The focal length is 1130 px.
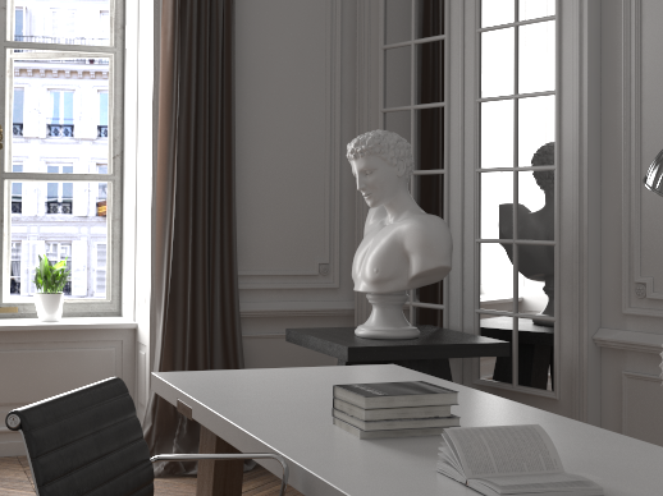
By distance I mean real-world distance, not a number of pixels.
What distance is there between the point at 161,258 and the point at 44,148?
12.2ft

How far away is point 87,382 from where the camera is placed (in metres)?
6.06

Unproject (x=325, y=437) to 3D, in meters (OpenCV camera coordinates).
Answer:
(-0.02, 0.46, 2.79)

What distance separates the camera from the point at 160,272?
5.72m

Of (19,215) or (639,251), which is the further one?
(19,215)

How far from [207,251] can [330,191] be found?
0.79 meters

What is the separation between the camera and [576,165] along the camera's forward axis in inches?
194

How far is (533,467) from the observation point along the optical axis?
2395 mm

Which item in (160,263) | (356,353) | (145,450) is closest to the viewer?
(145,450)

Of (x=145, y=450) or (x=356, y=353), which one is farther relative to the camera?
(x=356, y=353)

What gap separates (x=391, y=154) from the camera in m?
4.98

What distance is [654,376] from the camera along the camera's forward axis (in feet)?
15.5

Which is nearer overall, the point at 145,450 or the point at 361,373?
the point at 145,450

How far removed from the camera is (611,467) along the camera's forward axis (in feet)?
8.36

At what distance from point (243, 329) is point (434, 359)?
1246 millimetres

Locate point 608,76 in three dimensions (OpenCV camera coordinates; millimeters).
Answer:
(1177, -736, 4889)

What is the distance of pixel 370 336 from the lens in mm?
4978

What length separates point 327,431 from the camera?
9.43ft

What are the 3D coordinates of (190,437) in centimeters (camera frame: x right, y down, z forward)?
(-71, 95, 571)

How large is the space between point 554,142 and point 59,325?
2.72 m

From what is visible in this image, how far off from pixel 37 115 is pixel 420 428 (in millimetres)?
6847

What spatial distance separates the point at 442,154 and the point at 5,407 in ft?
8.61

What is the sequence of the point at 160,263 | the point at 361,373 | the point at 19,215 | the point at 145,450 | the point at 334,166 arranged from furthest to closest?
the point at 19,215 → the point at 334,166 → the point at 160,263 → the point at 361,373 → the point at 145,450
